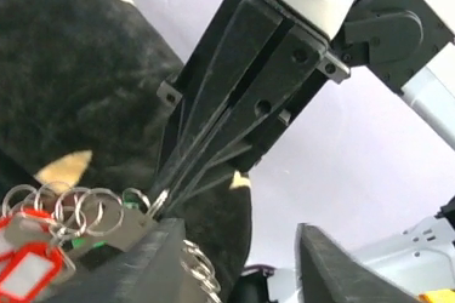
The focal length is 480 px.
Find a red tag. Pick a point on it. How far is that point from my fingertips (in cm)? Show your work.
Where the fingertips would meet: at (236, 230), depth ≈ 14.9 cm
Red tag: at (38, 262), depth ≈ 22.7 cm
Forward = object depth - fingertip depth = 22.7 - 14.9 = 7.8 cm
Right of the fingertips ≈ -9.7 cm
Down from the fingertips ≈ 2.4 cm
Straight-line distance = √(forward² + right² + down²) = √(7.8² + (-9.7)² + 2.4²) = 12.7 cm
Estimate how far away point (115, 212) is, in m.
0.236
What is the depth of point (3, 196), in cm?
48.3
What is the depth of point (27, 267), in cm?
22.6
